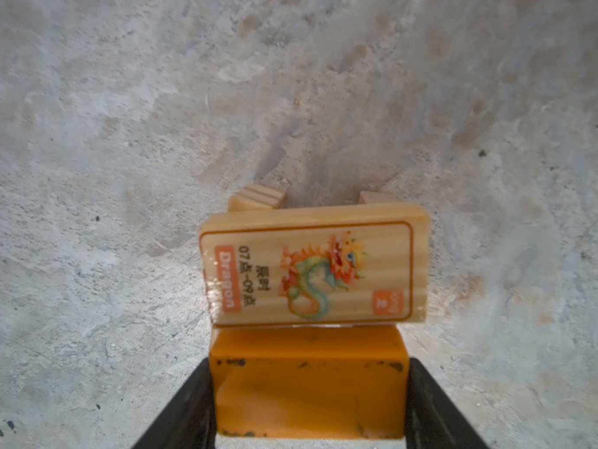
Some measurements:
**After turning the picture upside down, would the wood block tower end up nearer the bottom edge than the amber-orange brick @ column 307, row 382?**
Yes

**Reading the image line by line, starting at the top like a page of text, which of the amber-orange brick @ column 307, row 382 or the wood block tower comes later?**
The amber-orange brick

